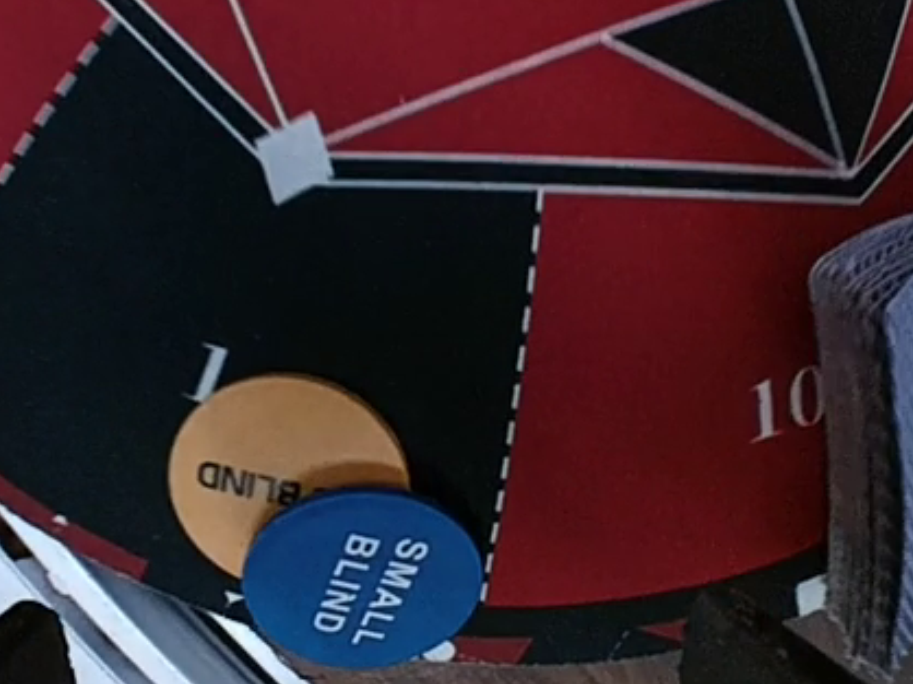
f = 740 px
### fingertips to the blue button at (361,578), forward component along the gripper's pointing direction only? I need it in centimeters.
Approx. 3.9 centimetres

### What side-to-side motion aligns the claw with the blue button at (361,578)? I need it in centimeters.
Left by 0.2 centimetres

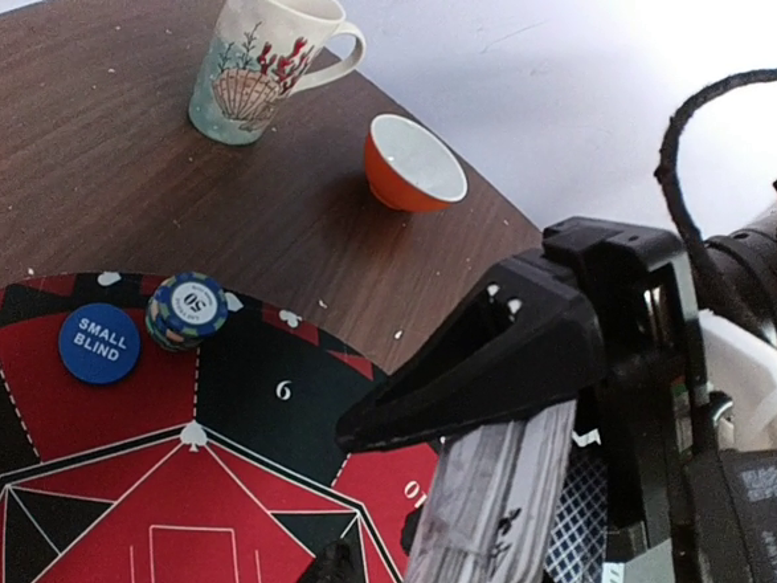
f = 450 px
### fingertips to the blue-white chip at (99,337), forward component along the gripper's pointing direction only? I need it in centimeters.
Approx. 11.7 centimetres

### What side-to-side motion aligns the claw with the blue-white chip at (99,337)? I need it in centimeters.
Left by 18.0 centimetres

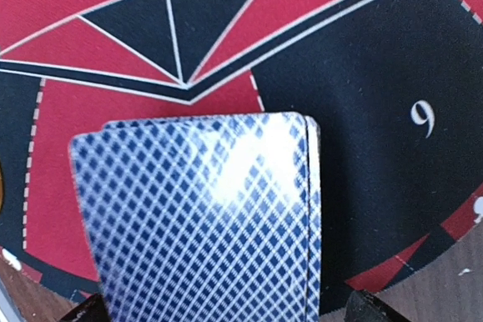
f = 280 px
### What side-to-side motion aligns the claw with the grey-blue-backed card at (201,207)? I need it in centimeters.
Left by 0.7 centimetres

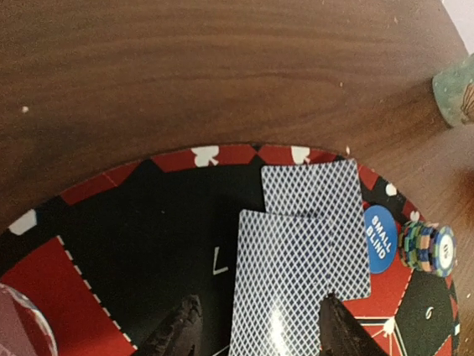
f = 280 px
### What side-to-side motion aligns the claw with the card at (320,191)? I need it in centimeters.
Right by 3.4 centimetres

